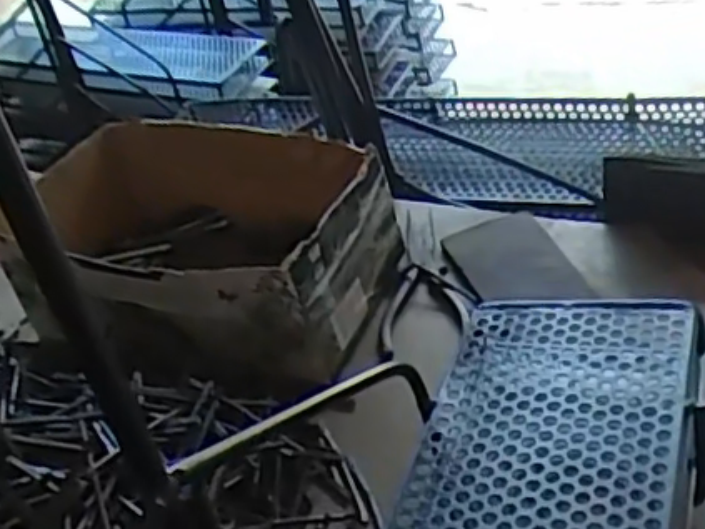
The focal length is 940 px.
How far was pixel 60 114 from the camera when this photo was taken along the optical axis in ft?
6.031

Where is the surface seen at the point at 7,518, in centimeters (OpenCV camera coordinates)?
(-19.0, 14.0, 53.5)

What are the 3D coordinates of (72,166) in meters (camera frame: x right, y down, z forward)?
(-0.245, -0.086, 0.844)

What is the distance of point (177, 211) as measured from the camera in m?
0.891

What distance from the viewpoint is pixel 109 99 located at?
173.9cm

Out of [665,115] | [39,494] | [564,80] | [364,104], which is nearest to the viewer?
[39,494]

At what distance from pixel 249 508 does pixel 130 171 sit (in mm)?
409

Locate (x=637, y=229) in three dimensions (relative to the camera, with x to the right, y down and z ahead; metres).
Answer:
(0.239, -0.029, 0.778)

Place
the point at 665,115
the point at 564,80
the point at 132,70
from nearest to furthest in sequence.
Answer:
the point at 665,115 < the point at 132,70 < the point at 564,80

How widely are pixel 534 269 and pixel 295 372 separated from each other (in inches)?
8.44

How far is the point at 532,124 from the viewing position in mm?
1012

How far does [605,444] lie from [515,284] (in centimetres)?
27.6

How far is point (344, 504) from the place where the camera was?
607 mm

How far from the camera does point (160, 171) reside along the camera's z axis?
88.5 cm

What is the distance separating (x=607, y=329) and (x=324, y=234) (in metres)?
0.211

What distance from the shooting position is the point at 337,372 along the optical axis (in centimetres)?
71.2

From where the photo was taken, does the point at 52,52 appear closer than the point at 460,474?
No

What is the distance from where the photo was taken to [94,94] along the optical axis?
5.725 feet

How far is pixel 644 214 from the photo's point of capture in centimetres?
76.8

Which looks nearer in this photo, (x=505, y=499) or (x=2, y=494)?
(x=505, y=499)

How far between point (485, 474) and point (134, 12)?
1.819 m

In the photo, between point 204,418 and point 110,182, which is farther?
point 110,182

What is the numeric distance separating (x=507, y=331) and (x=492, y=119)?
1.558ft
